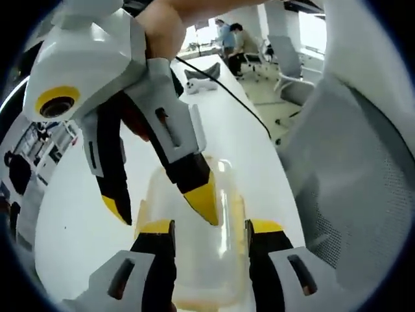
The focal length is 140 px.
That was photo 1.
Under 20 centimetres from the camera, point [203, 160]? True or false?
true
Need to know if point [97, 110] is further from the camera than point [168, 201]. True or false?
false
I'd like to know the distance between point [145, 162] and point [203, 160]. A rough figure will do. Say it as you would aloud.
twenty-five centimetres
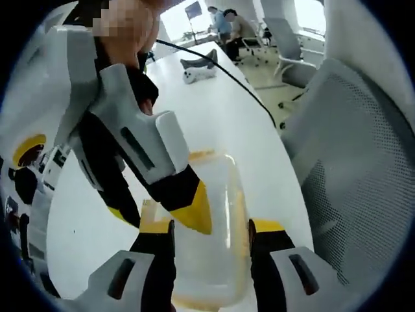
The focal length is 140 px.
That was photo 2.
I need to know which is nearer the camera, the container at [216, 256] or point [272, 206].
the container at [216, 256]
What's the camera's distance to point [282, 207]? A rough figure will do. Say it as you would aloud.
seventeen centimetres
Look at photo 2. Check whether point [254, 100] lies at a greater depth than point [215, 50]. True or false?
false
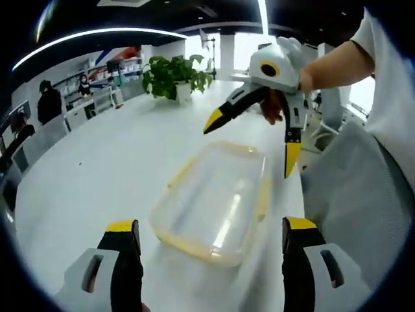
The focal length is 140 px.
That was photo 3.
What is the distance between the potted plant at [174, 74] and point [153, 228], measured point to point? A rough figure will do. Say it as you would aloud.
sixty-three centimetres
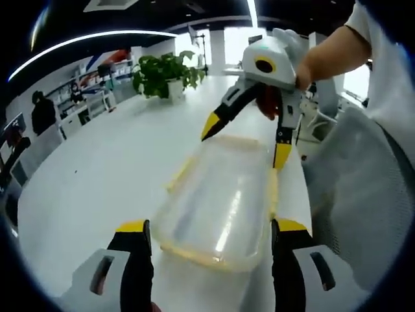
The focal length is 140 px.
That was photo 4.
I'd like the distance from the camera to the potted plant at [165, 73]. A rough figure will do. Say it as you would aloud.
fifty-three centimetres
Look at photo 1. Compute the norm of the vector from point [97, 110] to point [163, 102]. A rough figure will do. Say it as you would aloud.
six centimetres
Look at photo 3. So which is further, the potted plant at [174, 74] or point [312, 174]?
the potted plant at [174, 74]
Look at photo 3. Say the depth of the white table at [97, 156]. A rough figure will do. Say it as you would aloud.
thirty-two centimetres
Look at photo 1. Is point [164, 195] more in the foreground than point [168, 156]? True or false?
false
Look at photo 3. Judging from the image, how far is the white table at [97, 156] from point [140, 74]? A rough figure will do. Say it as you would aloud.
six hundred ten centimetres
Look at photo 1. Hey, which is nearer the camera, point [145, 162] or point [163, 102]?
point [163, 102]
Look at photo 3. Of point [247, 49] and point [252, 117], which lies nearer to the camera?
point [252, 117]
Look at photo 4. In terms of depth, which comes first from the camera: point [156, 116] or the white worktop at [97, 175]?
the white worktop at [97, 175]
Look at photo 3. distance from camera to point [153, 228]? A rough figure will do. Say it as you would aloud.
eighteen centimetres
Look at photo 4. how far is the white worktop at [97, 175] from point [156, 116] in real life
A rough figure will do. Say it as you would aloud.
thirty-four centimetres
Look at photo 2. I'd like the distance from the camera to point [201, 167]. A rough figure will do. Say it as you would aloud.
twenty-four centimetres
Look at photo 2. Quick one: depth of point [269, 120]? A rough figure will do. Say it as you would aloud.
twenty-seven centimetres
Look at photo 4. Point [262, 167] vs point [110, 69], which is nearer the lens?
point [262, 167]
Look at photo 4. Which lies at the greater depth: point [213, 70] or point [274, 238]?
point [213, 70]
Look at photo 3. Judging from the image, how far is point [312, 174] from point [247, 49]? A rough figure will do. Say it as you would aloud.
five hundred fifty-six centimetres
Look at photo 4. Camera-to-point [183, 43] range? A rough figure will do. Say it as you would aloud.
four hundred twenty-two centimetres
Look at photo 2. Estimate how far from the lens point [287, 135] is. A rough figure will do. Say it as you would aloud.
twenty-three centimetres
